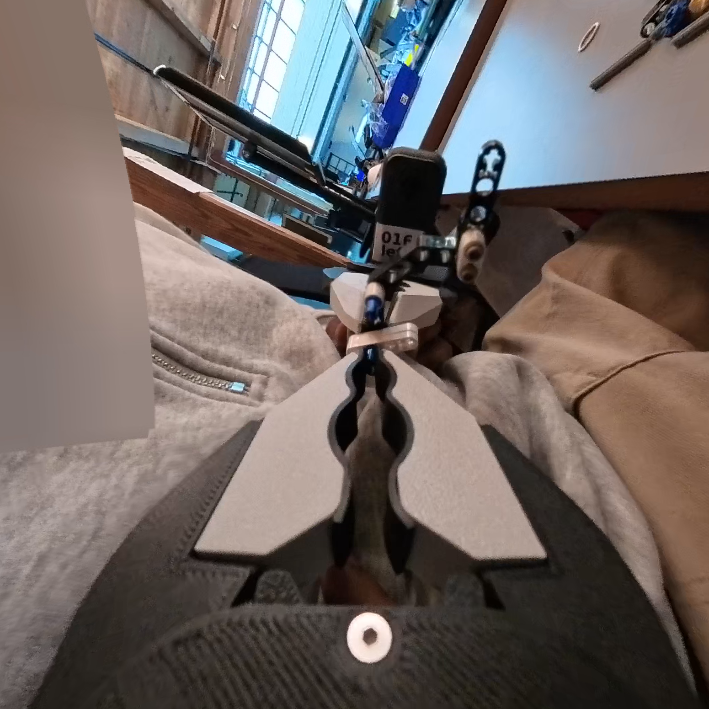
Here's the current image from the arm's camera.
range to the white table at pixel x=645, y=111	18 cm
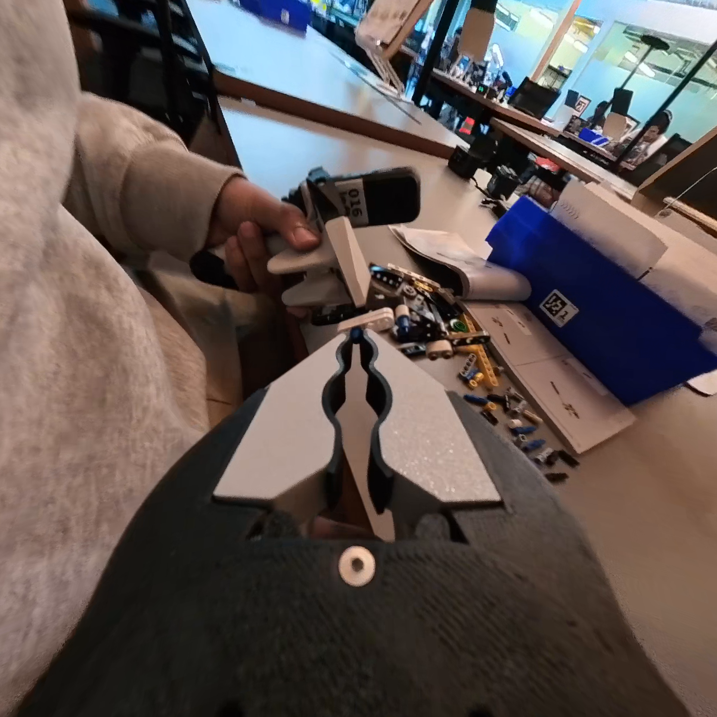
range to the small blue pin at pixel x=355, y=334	13 cm
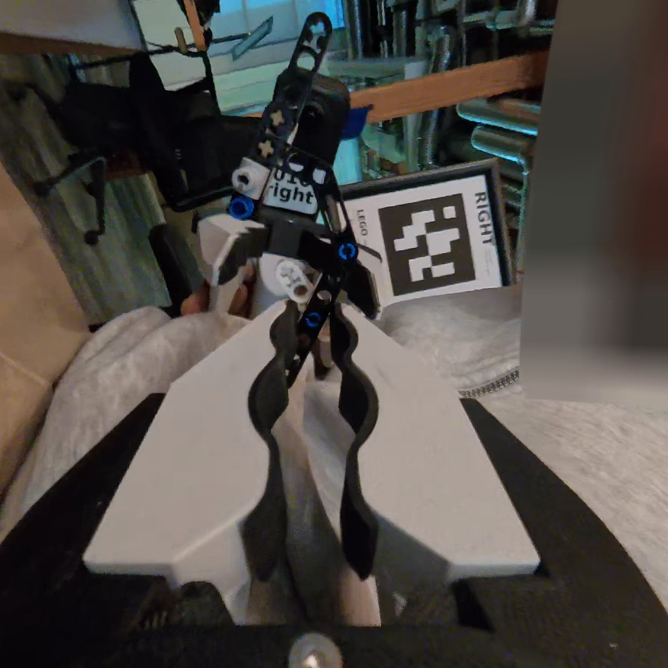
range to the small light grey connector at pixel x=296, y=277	25 cm
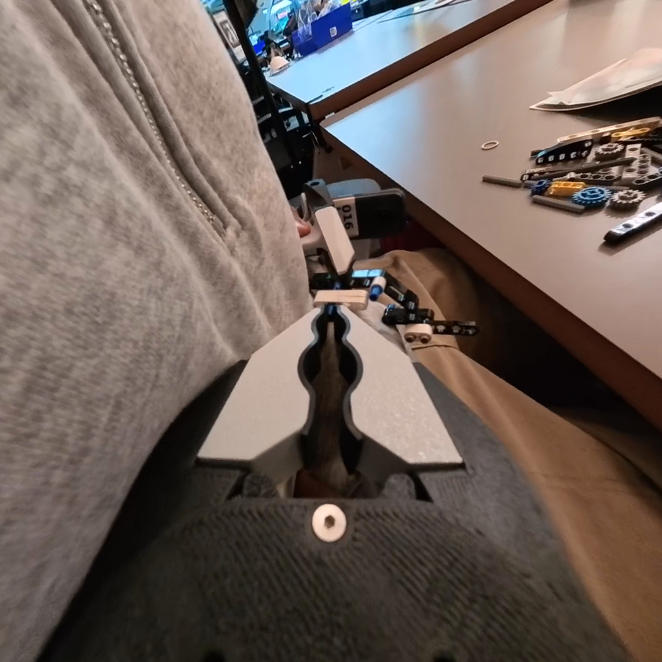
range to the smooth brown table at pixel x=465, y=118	39 cm
